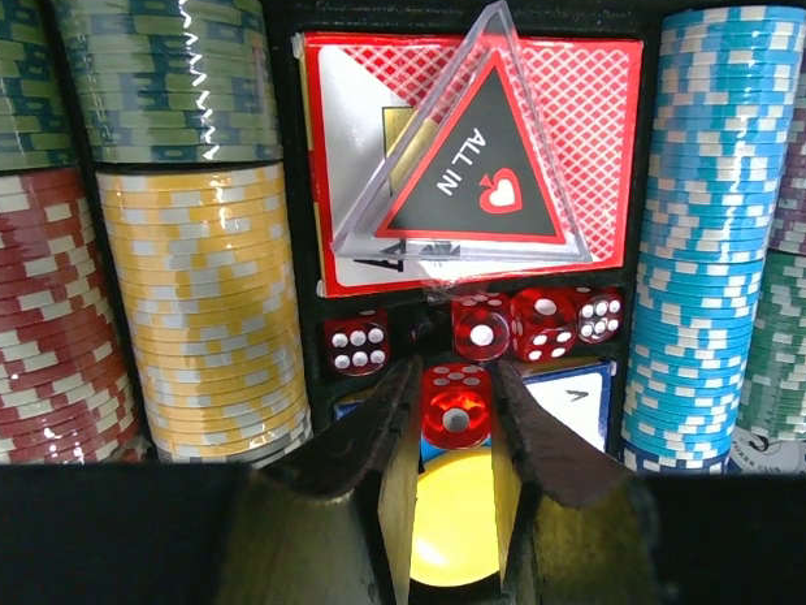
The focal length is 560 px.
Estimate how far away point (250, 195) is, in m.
0.12
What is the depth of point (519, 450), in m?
0.08
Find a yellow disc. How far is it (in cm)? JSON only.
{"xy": [454, 556], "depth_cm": 17.7}
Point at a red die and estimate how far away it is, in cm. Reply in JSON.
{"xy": [454, 383], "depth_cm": 15.4}
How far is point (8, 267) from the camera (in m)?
0.11
